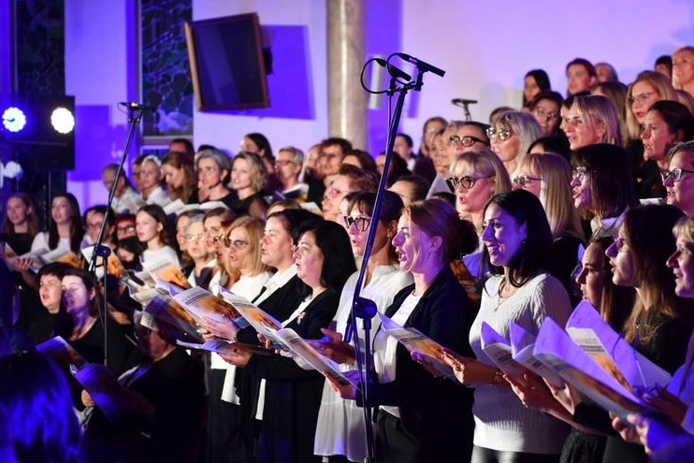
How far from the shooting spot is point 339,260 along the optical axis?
461 cm

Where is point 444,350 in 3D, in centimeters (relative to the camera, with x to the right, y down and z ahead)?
(29, 35, 330)

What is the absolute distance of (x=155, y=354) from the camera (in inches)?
218

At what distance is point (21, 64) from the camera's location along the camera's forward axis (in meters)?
12.2

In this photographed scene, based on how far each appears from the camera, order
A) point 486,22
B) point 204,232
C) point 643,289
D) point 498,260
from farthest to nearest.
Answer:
point 486,22 → point 204,232 → point 498,260 → point 643,289

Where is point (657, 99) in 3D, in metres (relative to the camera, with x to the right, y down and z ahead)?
(1.45, -0.61, 5.17)

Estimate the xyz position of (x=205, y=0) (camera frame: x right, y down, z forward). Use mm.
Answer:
(-1471, -2398, 11521)

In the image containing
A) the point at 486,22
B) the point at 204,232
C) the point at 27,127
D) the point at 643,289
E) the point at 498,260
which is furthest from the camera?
the point at 486,22

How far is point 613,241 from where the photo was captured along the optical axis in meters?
3.24

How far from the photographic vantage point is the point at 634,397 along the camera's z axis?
2.53 meters

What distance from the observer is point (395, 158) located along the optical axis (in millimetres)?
6824

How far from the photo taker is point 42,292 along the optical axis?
651 cm

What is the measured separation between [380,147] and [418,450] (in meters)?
7.13

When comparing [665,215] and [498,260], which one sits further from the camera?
[498,260]

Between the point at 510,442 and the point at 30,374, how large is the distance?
1.68 metres

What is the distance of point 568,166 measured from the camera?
13.9ft

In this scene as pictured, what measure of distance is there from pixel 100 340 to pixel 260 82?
5.67 metres

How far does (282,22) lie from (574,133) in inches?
266

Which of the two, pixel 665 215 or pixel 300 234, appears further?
pixel 300 234

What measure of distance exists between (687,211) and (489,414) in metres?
0.95

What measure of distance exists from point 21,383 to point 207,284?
12.5 ft

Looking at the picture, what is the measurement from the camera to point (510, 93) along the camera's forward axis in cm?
1001

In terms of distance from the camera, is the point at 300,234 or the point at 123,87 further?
the point at 123,87
